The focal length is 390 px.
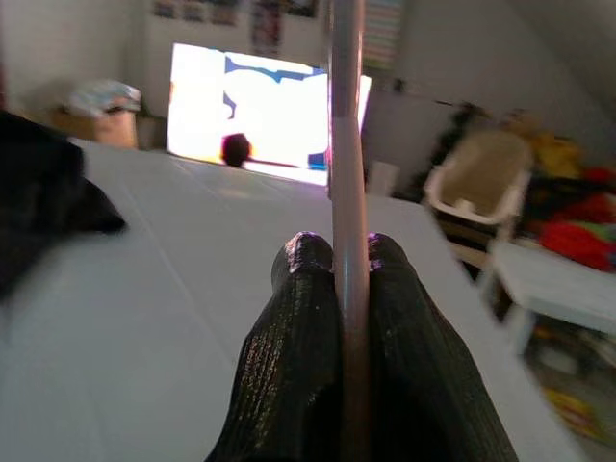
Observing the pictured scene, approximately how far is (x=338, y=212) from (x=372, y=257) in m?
0.012

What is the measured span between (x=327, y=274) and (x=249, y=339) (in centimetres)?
2.0

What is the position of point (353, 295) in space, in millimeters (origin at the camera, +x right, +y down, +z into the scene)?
(9, 13, 72)

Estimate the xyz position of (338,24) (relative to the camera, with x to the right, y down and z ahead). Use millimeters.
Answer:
(7, -45, 88)

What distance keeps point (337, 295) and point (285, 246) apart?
2.8cm

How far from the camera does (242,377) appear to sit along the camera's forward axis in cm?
6.1

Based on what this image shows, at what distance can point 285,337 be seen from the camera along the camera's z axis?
61 millimetres

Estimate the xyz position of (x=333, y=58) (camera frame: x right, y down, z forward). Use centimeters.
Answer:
(0.6, -3.8, 8.9)

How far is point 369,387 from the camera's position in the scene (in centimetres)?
6.7

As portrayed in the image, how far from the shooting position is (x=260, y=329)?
67mm

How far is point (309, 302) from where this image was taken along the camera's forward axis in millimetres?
67

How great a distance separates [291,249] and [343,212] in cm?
1.6

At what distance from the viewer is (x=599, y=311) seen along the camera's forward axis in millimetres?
1071

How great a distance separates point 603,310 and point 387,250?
129.1 cm

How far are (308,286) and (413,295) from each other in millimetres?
19

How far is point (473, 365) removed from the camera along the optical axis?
6.3 cm

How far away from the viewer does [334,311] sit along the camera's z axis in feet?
0.226

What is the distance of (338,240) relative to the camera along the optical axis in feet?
0.262
